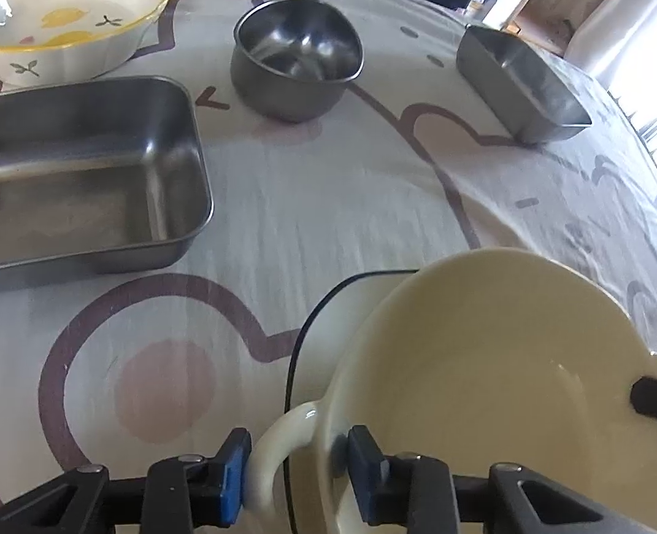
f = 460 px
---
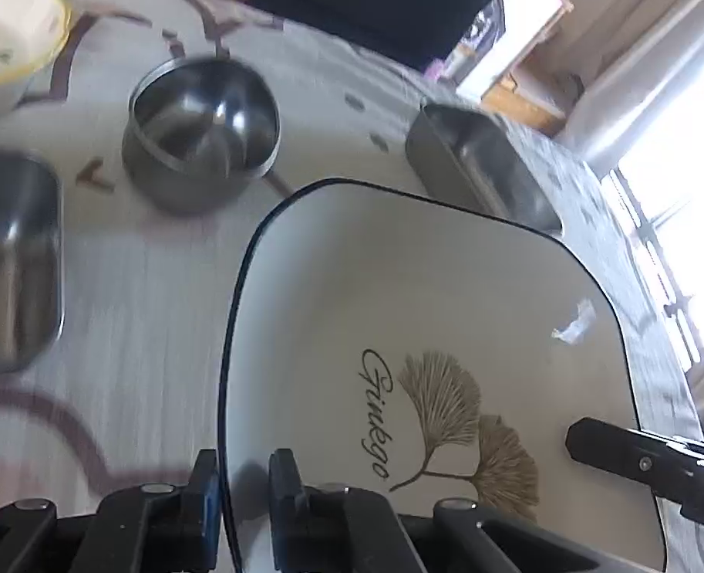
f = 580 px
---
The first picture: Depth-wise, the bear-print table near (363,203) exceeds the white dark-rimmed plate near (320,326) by 10 centimeters.
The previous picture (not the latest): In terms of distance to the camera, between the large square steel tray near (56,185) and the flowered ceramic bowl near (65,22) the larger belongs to the flowered ceramic bowl.
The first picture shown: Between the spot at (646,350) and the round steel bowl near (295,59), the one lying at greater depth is the round steel bowl near (295,59).
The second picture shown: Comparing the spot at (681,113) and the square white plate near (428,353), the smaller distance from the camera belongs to the square white plate near (428,353).
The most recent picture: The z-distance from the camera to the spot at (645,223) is 256 centimeters.
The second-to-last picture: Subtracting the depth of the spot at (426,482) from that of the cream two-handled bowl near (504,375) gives 11 centimeters.
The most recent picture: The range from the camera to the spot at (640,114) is 245 centimeters.
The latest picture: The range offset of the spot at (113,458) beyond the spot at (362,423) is 4 centimeters.
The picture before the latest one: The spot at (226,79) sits 29 centimeters from the camera.
